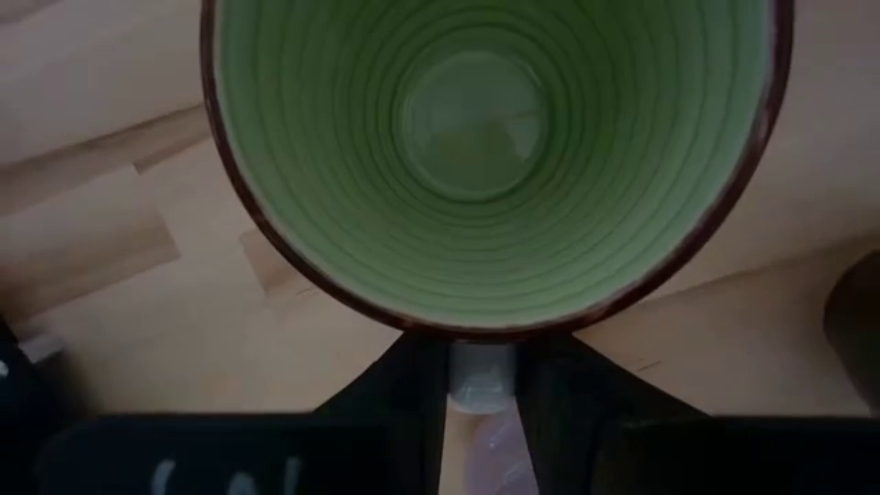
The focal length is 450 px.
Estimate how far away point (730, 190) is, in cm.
6.7
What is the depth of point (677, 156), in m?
0.08
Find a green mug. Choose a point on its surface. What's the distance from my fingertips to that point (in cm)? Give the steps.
Where the fingertips would meet: at (484, 329), depth ~ 11.0 cm
Green mug: at (490, 151), depth ~ 13.5 cm
Ahead = object depth - fingertip depth = 13.5 - 11.0 = 2.5 cm
Right of the fingertips ~ 0.4 cm
Down from the fingertips ~ -4.9 cm
Total distance = sqrt(ahead**2 + right**2 + down**2) = sqrt(2.5**2 + 0.4**2 + (-4.9)**2) = 5.5 cm
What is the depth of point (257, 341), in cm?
21.5
